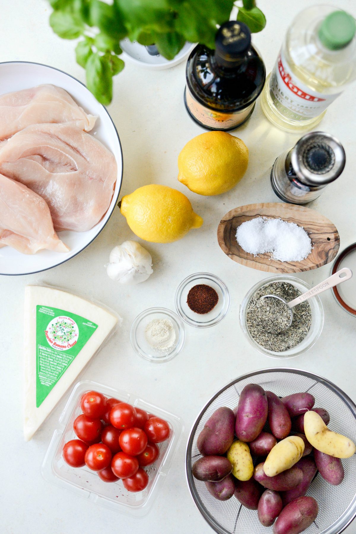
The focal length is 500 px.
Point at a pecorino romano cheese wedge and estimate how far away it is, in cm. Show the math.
Pixel: (57, 346)
Endpoints: (26, 440), (74, 295)
Size in pixels = sqrt((74 - 26)^2 + (440 - 295)^2) = 153 px
Actual size ≈ 17.3 cm
Depth = focal length * actual size / size in pixels = 500 * 17.3 / 153 = 56.5 cm
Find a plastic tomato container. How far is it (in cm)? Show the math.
Pixel: (90, 477)
Endpoints: (50, 440), (167, 474)
Size in pixels = sqrt((167 - 50)^2 + (474 - 440)^2) = 122 px
Actual size ≈ 13.3 cm
Depth = focal length * actual size / size in pixels = 500 * 13.3 / 122 = 54.5 cm
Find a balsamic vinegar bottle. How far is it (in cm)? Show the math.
Pixel: (225, 79)
Endpoints: (209, 129), (241, 22)
Size in pixels = sqrt((241 - 209)^2 + (129 - 22)^2) = 112 px
Actual size ≈ 10.1 cm
Depth = focal length * actual size / size in pixels = 500 * 10.1 / 112 = 45.1 cm
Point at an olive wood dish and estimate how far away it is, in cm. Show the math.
Pixel: (290, 215)
Endpoints: (217, 231), (339, 241)
Size in pixels = sqrt((339 - 217)^2 + (241 - 231)^2) = 122 px
Actual size ≈ 13.1 cm
Depth = focal length * actual size / size in pixels = 500 * 13.1 / 122 = 53.7 cm
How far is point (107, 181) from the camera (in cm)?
53.9
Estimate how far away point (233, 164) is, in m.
0.505
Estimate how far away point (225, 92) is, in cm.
45.6
